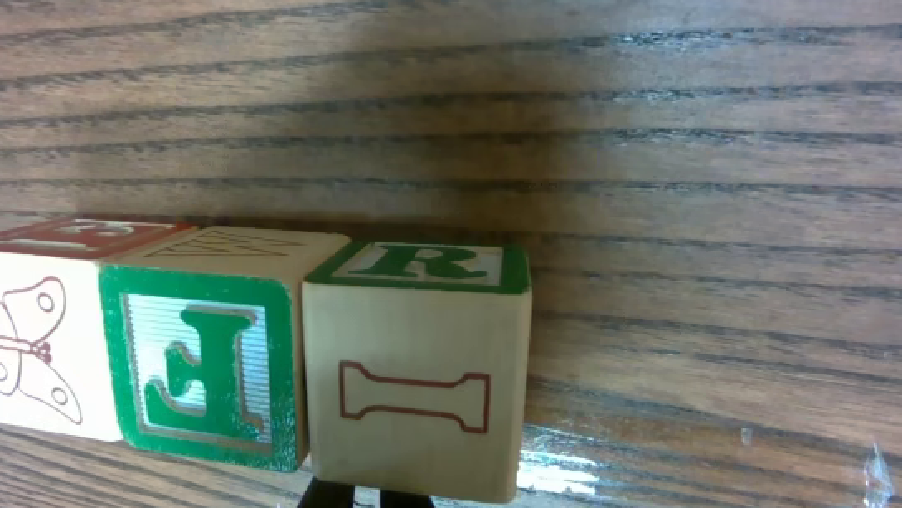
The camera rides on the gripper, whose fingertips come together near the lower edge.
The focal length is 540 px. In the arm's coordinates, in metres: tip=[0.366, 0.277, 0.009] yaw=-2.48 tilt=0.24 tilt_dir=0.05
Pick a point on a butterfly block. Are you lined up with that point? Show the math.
Butterfly block: pixel (20, 273)
Where the gripper would land: (396, 441)
Gap right in the picture ≈ -0.053 m
Gap up in the picture ≈ 0.039 m
Picture right, in the arm's axes = (cos(yaw), sin(yaw)) = (cos(-2.48), sin(-2.48)) = (-0.789, -0.614)
Picture up, in the arm's axes = (-sin(yaw), cos(yaw)) = (0.614, -0.789)
Move = gap right * picture right + gap up * picture up = -0.053 * (-0.789, -0.614) + 0.039 * (0.614, -0.789) = (0.066, 0.002) m
New position = tip + move = (0.366, 0.277) + (0.066, 0.002) = (0.432, 0.279) m
Length of the move = sqrt(0.066^2 + 0.002^2) = 0.066 m
Lined up (within 0.02 m)? 0.066 >= 0.02, so no
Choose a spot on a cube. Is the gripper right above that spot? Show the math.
Cube: pixel (415, 307)
Where the gripper would land: (396, 441)
Gap right in the picture ≈ 0.007 m
Gap up in the picture ≈ 0.039 m
Picture right, in the arm's axes = (cos(yaw), sin(yaw)) = (cos(-2.48), sin(-2.48)) = (-0.789, -0.614)
Picture up, in the arm's axes = (-sin(yaw), cos(yaw)) = (0.614, -0.789)
Move = gap right * picture right + gap up * picture up = 0.007 * (-0.789, -0.614) + 0.039 * (0.614, -0.789) = (0.018, -0.035) m
New position = tip + move = (0.366, 0.277) + (0.018, -0.035) = (0.384, 0.242) m
Length of the move = sqrt(0.018^2 + (-0.035)^2) = 0.039 m
Lined up (within 0.02 m)? 0.039 >= 0.02, so no
